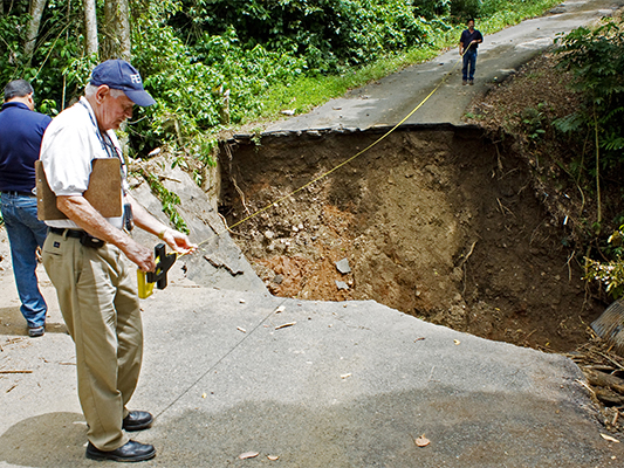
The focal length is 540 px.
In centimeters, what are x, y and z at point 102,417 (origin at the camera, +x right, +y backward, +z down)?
(-120, -310, 105)

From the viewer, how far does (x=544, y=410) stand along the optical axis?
3.92 metres

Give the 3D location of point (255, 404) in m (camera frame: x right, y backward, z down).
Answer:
(-0.41, -3.96, 1.24)

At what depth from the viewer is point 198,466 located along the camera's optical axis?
3288 mm

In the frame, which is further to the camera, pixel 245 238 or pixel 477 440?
pixel 245 238

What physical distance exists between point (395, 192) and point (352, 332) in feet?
15.9

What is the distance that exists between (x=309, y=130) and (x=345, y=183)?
1.14 metres

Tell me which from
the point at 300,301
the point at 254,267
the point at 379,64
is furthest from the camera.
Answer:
the point at 379,64

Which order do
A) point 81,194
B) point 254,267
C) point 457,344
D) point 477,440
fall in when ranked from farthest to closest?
point 254,267 > point 457,344 > point 477,440 > point 81,194

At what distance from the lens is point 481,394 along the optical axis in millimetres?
4081

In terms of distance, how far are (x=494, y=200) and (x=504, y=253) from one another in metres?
0.91

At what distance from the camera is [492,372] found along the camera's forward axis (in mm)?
4385

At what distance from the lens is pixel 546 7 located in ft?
63.1

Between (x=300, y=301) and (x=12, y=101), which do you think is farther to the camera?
(x=300, y=301)

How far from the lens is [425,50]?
15.2 m

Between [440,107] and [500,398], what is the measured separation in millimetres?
7043

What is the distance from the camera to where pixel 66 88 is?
953 cm

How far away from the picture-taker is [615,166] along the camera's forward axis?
8526mm

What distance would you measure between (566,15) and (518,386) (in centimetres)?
1700

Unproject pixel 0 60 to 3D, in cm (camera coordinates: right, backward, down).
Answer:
(-554, -967, -309)

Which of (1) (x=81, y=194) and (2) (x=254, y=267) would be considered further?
(2) (x=254, y=267)

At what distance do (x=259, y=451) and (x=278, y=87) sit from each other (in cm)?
999

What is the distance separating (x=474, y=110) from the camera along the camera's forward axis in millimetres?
9583
